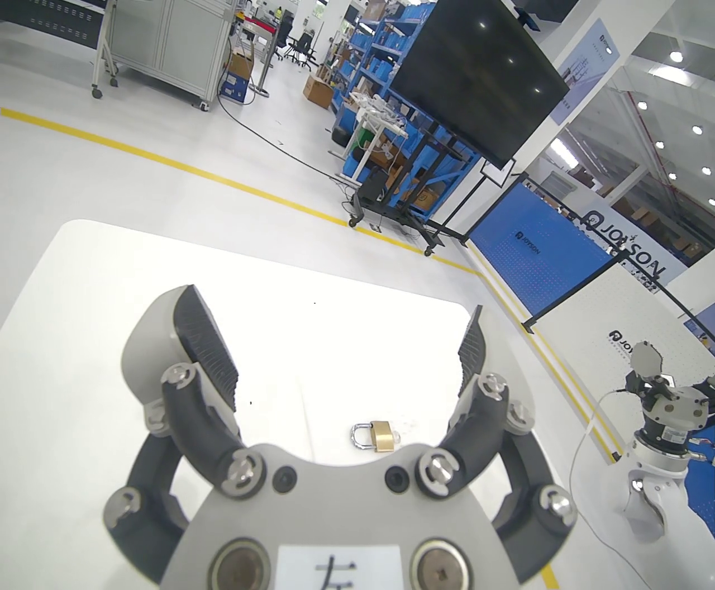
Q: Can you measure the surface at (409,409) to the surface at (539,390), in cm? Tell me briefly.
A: The straight-line distance between the surface at (409,409) and the surface at (539,390) is 242 centimetres.
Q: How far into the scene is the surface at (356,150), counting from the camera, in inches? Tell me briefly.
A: The camera sees the surface at (356,150) at a depth of 135 inches.
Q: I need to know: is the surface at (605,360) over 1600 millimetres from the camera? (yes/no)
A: Yes
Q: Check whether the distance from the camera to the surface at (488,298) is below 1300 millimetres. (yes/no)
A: No
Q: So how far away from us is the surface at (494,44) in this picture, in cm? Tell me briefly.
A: Looking through the camera, the surface at (494,44) is about 180 centimetres away.
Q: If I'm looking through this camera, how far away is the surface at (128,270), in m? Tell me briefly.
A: The z-distance from the camera to the surface at (128,270) is 0.39 metres.
